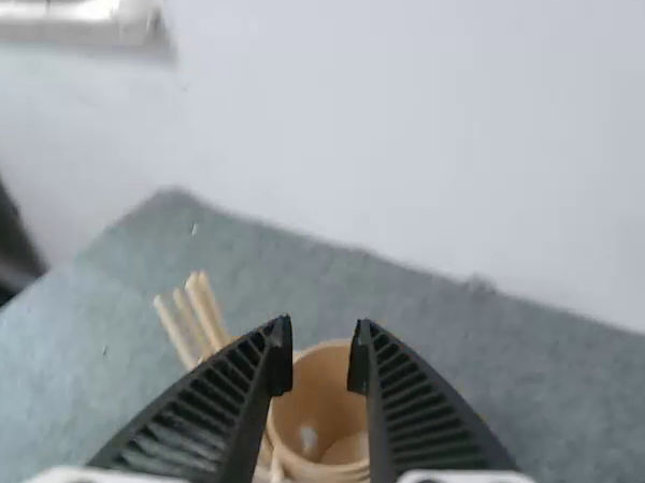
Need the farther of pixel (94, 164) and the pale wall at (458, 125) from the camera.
pixel (94, 164)
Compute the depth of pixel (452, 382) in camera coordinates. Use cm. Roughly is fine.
44
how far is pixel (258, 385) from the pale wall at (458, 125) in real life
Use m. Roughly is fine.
0.38
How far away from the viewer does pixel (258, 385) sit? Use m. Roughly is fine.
0.10
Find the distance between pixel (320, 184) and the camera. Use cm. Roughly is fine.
58
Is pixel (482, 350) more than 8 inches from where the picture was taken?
Yes.
